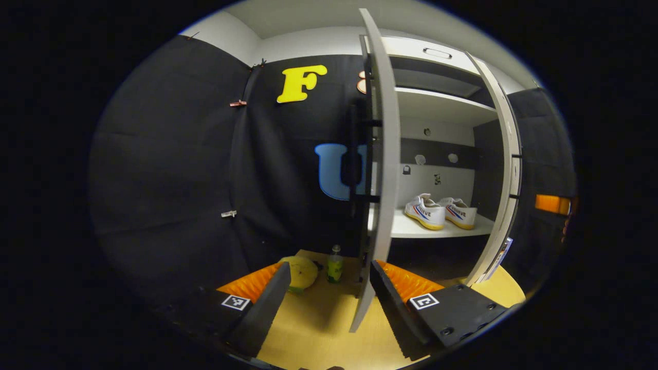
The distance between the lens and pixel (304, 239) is 85.3 centimetres.
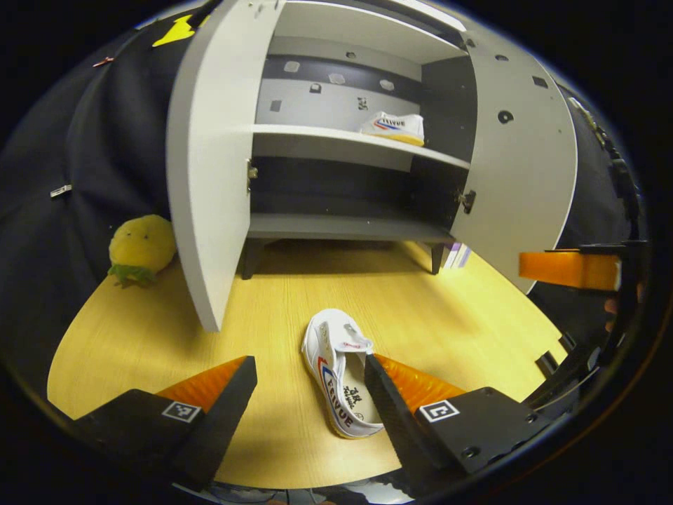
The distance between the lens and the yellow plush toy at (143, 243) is 31.9 centimetres.
